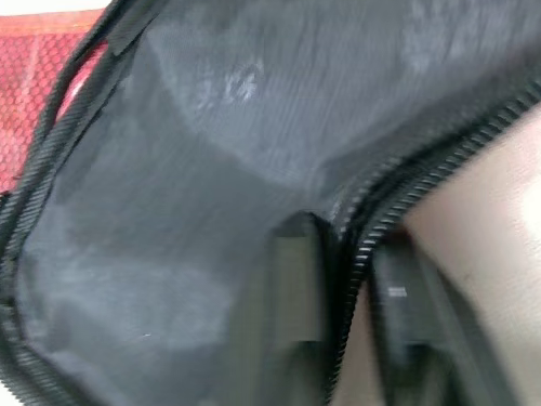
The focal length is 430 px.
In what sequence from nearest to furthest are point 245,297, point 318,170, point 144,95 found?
point 245,297 → point 318,170 → point 144,95

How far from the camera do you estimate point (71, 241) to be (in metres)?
0.140

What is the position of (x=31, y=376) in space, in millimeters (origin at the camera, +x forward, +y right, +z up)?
(136, -73, -53)

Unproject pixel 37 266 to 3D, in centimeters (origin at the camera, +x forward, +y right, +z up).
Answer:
(14.7, -7.8, -2.1)

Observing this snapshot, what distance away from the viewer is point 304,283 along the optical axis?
0.068 m

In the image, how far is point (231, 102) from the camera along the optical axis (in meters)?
0.121

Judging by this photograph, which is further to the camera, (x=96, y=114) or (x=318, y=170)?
(x=96, y=114)

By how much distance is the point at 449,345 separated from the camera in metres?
0.062

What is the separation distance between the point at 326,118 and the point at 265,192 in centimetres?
2.4

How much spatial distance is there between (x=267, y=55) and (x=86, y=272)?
0.279 feet

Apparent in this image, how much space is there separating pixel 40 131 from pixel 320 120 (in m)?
0.106

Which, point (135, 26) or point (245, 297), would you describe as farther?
point (135, 26)

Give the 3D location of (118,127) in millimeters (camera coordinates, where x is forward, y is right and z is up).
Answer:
(141, -49, 25)

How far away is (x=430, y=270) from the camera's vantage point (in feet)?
0.227

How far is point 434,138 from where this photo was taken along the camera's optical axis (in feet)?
0.254

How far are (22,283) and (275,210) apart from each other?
0.100 meters

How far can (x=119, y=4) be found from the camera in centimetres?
14.1

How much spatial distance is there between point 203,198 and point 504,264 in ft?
0.251

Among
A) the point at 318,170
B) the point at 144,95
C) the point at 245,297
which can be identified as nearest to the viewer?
the point at 245,297

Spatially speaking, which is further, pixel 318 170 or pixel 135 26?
pixel 135 26

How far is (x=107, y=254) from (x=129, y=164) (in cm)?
2.9

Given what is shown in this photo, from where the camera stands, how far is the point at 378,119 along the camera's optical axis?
0.305 feet

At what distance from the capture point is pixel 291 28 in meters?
0.113
